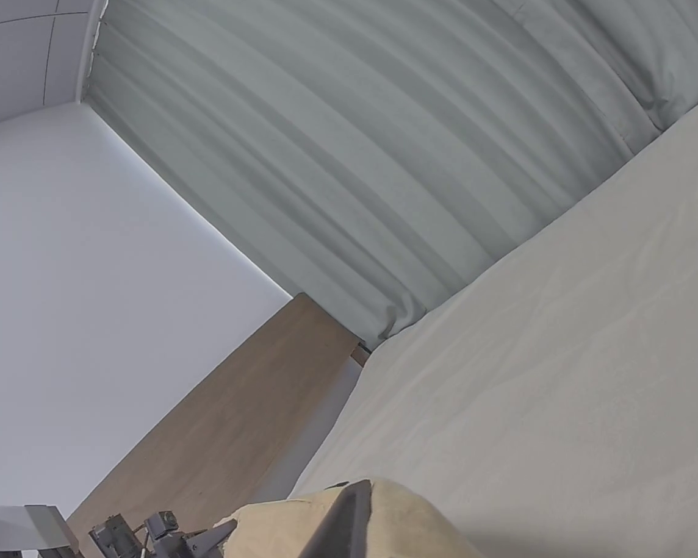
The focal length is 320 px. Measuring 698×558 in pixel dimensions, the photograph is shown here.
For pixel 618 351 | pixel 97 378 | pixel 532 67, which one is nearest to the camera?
pixel 618 351

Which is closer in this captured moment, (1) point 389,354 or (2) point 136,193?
(1) point 389,354

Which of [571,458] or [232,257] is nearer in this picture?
[571,458]

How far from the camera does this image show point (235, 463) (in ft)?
3.039

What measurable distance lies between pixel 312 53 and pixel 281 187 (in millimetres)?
562

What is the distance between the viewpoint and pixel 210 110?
131.6 cm

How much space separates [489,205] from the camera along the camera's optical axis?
1040mm

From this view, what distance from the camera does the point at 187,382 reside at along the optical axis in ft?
3.602

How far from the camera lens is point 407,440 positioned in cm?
63.1

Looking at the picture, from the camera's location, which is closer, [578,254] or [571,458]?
[571,458]

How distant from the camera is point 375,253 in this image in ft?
4.359

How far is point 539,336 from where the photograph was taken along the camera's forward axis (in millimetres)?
536

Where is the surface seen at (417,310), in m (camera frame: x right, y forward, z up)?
(0.298, 1.367, -0.134)

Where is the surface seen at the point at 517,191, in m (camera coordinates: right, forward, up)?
(0.567, 0.991, 0.313)

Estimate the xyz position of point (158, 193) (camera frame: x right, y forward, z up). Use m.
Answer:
(-1.040, 1.591, 0.487)

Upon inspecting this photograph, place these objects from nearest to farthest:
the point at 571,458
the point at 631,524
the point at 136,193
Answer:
the point at 631,524 → the point at 571,458 → the point at 136,193

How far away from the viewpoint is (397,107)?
1029mm

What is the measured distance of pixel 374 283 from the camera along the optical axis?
55.74 inches

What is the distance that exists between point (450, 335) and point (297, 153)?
94.4cm

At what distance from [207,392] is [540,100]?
1489 mm

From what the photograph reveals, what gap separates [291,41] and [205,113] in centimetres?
56.1

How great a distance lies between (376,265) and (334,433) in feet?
2.340

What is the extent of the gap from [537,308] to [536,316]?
2.9cm
